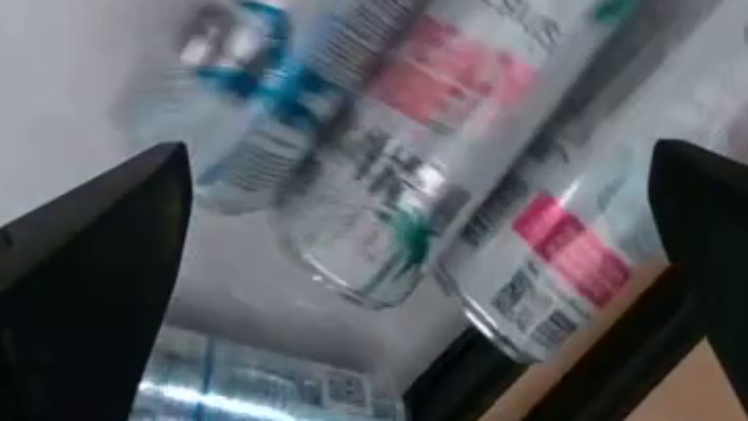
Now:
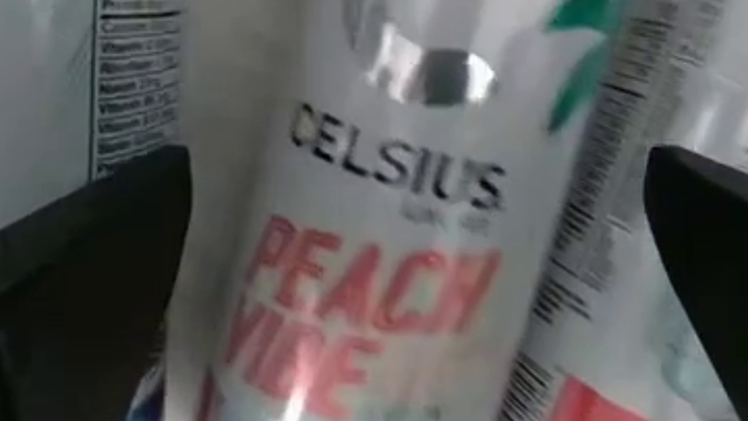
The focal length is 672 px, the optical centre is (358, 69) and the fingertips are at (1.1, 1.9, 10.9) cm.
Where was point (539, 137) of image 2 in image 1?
[585, 20]
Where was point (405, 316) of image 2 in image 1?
[481, 83]
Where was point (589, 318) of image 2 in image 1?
[566, 161]
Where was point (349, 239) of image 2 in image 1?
[465, 34]
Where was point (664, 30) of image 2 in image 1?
[668, 21]
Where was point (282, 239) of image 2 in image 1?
[426, 24]
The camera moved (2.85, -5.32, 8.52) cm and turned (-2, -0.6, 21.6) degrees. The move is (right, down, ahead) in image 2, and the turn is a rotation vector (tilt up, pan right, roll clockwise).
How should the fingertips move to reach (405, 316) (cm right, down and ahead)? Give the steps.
In image 1: (481, 83)
Lens distortion: small
With the camera's turn undone = (481, 83) rotated by (2, 0.6, -21.6) degrees = (480, 12)
Disparity in y = 12 − 316 = -304 px
Pixels from centre = 12 − 69 = -57 px
Depth = (focal length × move down − pixels from centre × move ahead) ÷ disparity = (672 × (-5.32) − (-57) × 8.52) ÷ (-304) = (-3575.04 − (-485.64)) ÷ (-304) = -3089.4 ÷ (-304) = 10.2 cm
Right of the camera = (x − centre x) × depth ÷ focal length = (405 − 358) × 10.2 ÷ 672 = 0.7 cm
Down from the camera = (y − centre y) × depth ÷ focal length = (316 − 69) × 10.2 ÷ 672 = 3.7 cm
Offset = (right, down, depth) − fingertips = (0.7, 3.7, 10.2) − (1.1, 1.9, 10.9) = (-0.4, 1.8, -0.7) cm
Between the fingers? maybe
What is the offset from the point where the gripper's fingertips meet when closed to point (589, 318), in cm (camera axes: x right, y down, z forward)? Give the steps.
In image 1: (566, 161)
Lens distortion: small
With the camera's turn undone = (566, 161) rotated by (2, 0.6, -21.6) degrees = (588, 54)
Disparity in y = 54 − 318 = -264 px
Pixels from centre = 54 − 69 = -15 px
Depth = (focal length × move down − pixels from centre × move ahead) ÷ disparity = (672 × (-5.32) − (-15) × 8.52) ÷ (-264) = (-3575.04 − (-127.8)) ÷ (-264) = -3447.24 ÷ (-264) = 13.1 cm
Right of the camera = (x − centre x) × depth ÷ focal length = (589 − 358) × 13.1 ÷ 672 = 4.5 cm
Down from the camera = (y − centre y) × depth ÷ focal length = (318 − 69) × 13.1 ÷ 672 = 4.9 cm
Offset = (right, down, depth) − fingertips = (4.5, 4.9, 13.1) − (1.1, 1.9, 10.9) = (3.4, 3.0, 2.2) cm
Between the fingers? no
